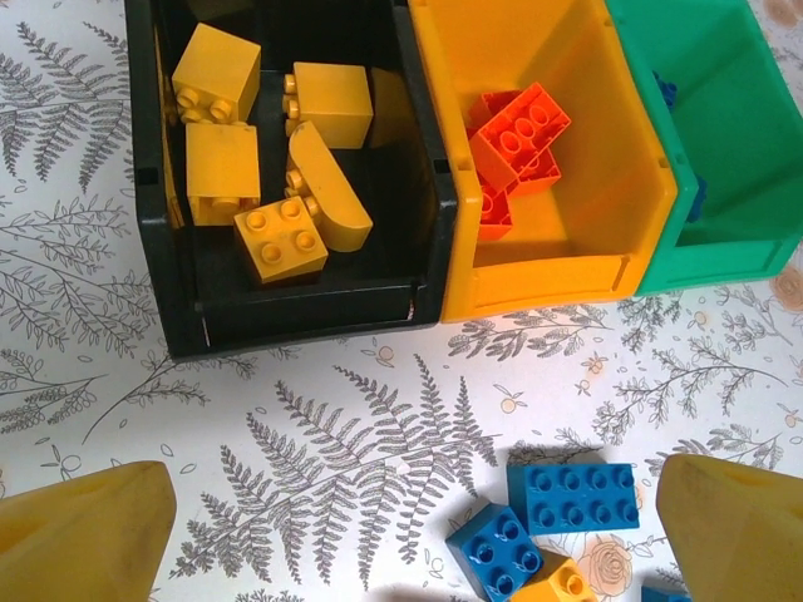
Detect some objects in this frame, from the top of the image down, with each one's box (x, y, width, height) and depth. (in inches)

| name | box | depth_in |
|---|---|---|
| black plastic bin | [125, 0, 332, 360] | 7.6 |
| orange plastic bin | [409, 0, 267, 321] | 11.4 |
| green plastic bin | [607, 0, 196, 293] | 12.8 |
| yellow toy brick | [172, 24, 89, 99] | 9.3 |
| yellow toy brick | [282, 63, 92, 86] | 10.0 |
| blue toy brick | [654, 71, 24, 41] | 13.7 |
| red toy brick | [469, 83, 102, 108] | 10.5 |
| red toy brick | [469, 90, 53, 38] | 11.7 |
| yellow toy brick | [285, 122, 88, 130] | 9.2 |
| yellow toy brick | [186, 123, 74, 103] | 8.8 |
| red toy brick | [508, 149, 53, 48] | 11.8 |
| blue toy brick | [686, 176, 22, 47] | 12.1 |
| red toy brick | [478, 181, 34, 61] | 10.8 |
| yellow toy brick | [235, 197, 92, 88] | 8.5 |
| blue toy brick | [507, 464, 132, 72] | 9.3 |
| blue toy brick | [447, 504, 96, 98] | 8.7 |

